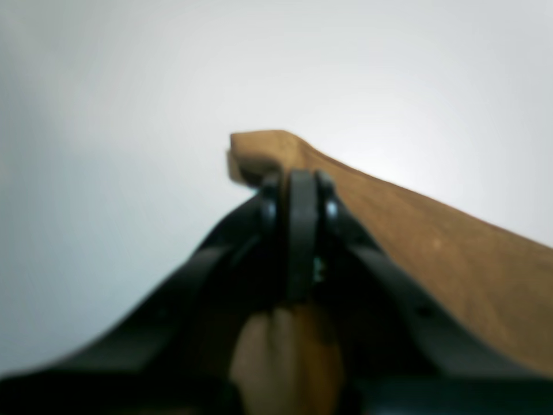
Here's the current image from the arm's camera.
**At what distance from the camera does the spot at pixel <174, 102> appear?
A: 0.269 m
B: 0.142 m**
B: 0.142 m

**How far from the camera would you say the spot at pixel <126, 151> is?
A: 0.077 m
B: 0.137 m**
B: 0.137 m

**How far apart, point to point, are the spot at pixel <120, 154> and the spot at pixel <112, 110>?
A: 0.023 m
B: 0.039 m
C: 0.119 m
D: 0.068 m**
A: 0.023 m

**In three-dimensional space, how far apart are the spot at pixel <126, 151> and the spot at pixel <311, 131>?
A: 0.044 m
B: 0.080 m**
B: 0.080 m

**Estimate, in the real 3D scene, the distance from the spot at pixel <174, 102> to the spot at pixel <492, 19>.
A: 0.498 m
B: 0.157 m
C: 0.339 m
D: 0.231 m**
B: 0.157 m

